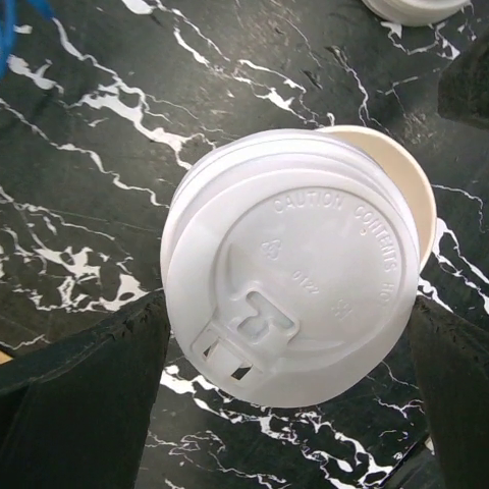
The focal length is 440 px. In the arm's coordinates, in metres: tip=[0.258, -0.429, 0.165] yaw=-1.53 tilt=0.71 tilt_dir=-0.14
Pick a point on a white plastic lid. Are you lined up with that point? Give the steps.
White plastic lid: at (293, 267)
Going straight down, the gripper lands at: (287, 301)
Offset right in the picture: about 0.000 m
Offset up in the picture: about 0.016 m
Picture right, in the arm's axes = (cos(yaw), sin(yaw)) = (cos(-1.53), sin(-1.53)) = (0.041, -0.999)
Picture up, in the arm's axes = (-sin(yaw), cos(yaw)) = (0.999, 0.041)
Move = offset right * picture right + offset up * picture up = 0.000 * (0.041, -0.999) + 0.016 * (0.999, 0.041) = (0.016, 0.001) m
New position = tip + move = (0.258, -0.429) + (0.016, 0.001) = (0.274, -0.428) m
Length of the move = sqrt(0.016^2 + 0.001^2) = 0.016 m
Lined up (within 0.02 m)? 0.016 < 0.02, so yes
